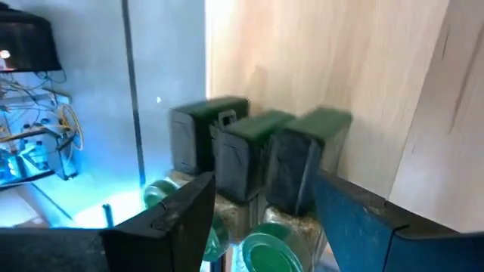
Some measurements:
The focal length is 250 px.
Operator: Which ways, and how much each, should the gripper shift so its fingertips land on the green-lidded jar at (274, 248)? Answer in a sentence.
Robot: I'd say 0.009 m right, 0.060 m down and 0.022 m forward.
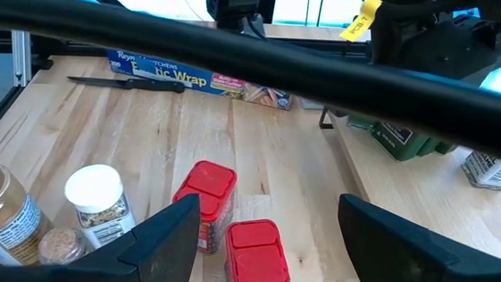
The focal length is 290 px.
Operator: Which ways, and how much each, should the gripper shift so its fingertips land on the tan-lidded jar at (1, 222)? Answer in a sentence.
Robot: I'd say 0.211 m left, 0.079 m down and 0.107 m forward.
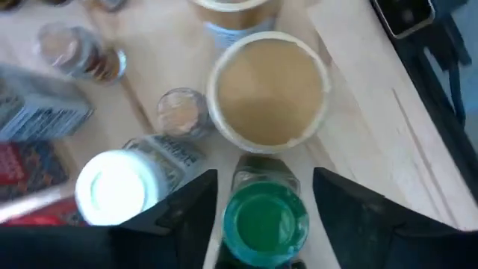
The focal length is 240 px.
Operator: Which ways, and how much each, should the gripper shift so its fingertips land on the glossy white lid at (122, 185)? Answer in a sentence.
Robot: I'd say 0.072 m left, 0.011 m down and 0.011 m forward.
